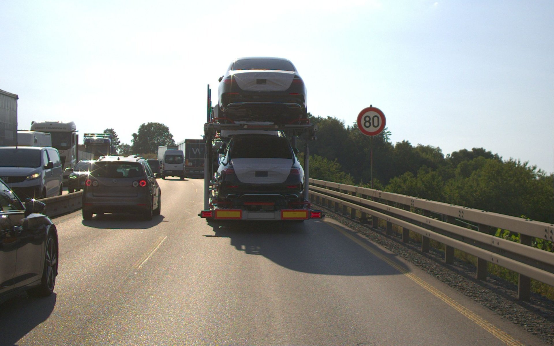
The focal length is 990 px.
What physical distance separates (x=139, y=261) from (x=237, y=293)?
3.65m

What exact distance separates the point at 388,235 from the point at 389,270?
22.4 feet

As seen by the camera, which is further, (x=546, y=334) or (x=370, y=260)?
(x=370, y=260)

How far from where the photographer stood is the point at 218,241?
61.1ft

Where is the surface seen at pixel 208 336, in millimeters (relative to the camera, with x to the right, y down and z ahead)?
(-587, 1455, 8666)

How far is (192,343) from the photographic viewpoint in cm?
821

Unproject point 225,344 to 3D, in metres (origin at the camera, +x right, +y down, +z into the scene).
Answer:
(-0.41, 1.45, 8.25)

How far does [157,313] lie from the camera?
32.0 feet

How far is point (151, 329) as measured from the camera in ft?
29.3

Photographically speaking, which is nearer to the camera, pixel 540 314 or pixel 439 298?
pixel 540 314

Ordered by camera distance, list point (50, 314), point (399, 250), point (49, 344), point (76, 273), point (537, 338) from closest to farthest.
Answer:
point (49, 344) → point (537, 338) → point (50, 314) → point (76, 273) → point (399, 250)

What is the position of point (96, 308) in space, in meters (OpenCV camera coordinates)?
(-1.81, 1.40, 10.05)

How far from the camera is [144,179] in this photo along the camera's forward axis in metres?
23.7

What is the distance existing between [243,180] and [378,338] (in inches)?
456

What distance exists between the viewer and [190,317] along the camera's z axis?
31.5 feet

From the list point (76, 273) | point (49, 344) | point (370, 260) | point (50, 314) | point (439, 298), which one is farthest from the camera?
point (370, 260)

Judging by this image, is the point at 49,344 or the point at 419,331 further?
the point at 419,331

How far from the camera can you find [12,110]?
36.3 m

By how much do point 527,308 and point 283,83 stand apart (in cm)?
1023

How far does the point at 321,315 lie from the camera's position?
9869mm

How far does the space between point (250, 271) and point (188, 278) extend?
1.06 m

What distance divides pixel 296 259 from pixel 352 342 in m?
7.19

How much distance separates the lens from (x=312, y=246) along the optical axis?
17568 millimetres
